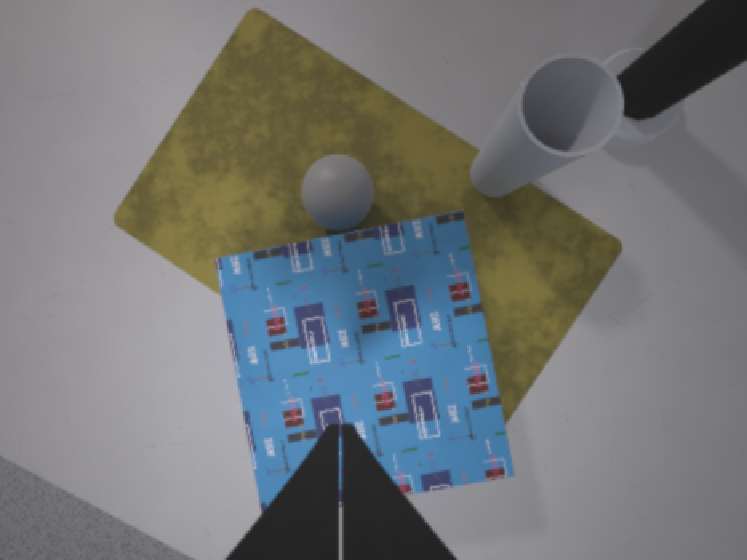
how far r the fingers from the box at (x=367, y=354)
approximately 10.2 cm

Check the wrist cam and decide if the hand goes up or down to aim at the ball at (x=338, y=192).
up

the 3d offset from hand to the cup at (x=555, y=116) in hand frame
17.8 cm right, 22.3 cm up, 10.2 cm forward

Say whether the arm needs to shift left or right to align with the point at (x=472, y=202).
right

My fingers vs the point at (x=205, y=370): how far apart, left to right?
14.1 cm left

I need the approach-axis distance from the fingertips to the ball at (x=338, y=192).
approximately 10.3 cm

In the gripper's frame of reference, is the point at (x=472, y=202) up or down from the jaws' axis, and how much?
17.3 cm up

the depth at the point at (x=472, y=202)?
approximately 32.3 cm

